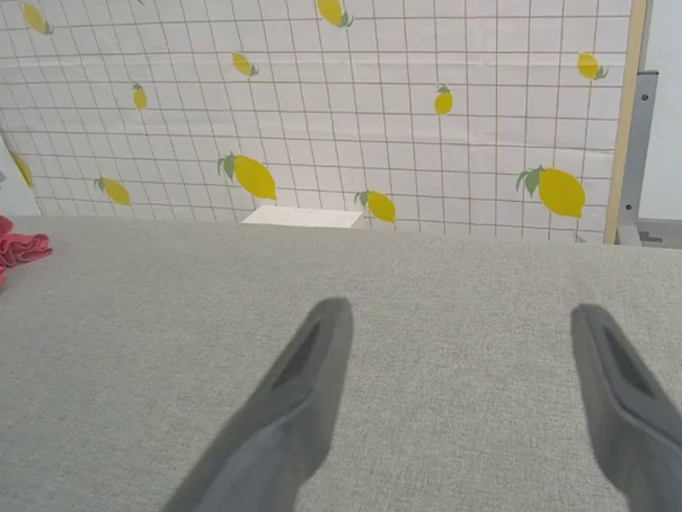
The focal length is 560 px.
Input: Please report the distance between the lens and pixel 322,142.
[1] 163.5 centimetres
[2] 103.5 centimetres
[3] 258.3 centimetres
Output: [2] 103.5 centimetres
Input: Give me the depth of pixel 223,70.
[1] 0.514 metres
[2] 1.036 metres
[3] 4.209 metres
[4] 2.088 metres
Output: [2] 1.036 metres
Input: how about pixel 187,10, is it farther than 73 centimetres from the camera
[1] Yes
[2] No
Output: [1] Yes
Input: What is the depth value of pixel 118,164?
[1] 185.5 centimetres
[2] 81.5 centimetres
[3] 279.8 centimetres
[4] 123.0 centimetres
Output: [4] 123.0 centimetres
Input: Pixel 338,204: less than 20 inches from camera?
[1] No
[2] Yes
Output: [1] No
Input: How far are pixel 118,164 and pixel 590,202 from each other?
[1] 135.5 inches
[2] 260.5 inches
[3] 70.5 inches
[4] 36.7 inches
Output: [4] 36.7 inches
